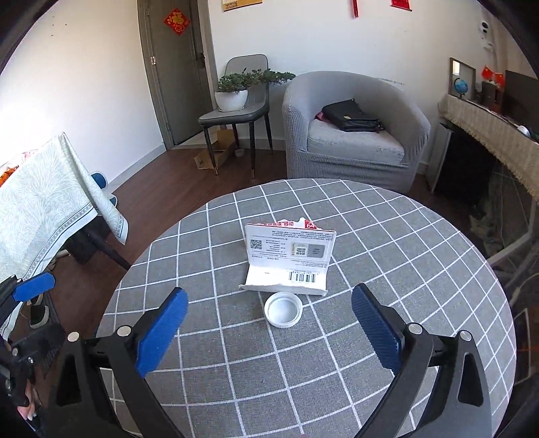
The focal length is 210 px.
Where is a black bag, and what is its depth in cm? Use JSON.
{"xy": [345, 114], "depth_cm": 97.1}
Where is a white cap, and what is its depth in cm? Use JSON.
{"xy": [283, 308], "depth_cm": 16.9}
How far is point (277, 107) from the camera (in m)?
1.353
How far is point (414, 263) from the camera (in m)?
0.183
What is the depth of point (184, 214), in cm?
114.2
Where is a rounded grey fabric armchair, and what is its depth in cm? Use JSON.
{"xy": [386, 158], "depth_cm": 81.8}
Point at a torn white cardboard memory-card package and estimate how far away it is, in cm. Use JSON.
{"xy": [289, 254], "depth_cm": 18.2}
